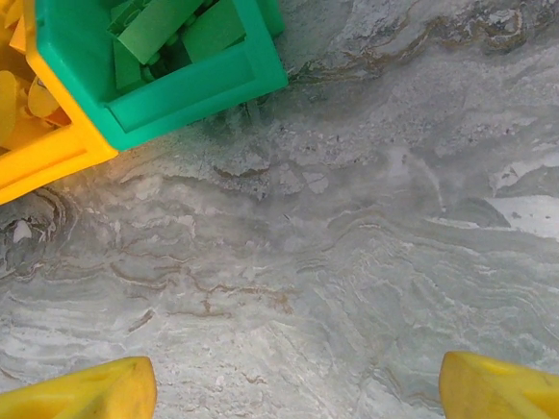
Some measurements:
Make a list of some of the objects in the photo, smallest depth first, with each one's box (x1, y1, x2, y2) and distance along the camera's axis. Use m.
- green block: [109, 0, 203, 64], 0.208 m
- green plastic bin: [36, 0, 288, 150], 0.215 m
- green block: [182, 0, 245, 62], 0.217 m
- green block: [114, 41, 146, 94], 0.236 m
- green block: [109, 0, 133, 34], 0.248 m
- yellow block: [27, 77, 71, 127], 0.266 m
- yellow block: [10, 15, 26, 55], 0.282 m

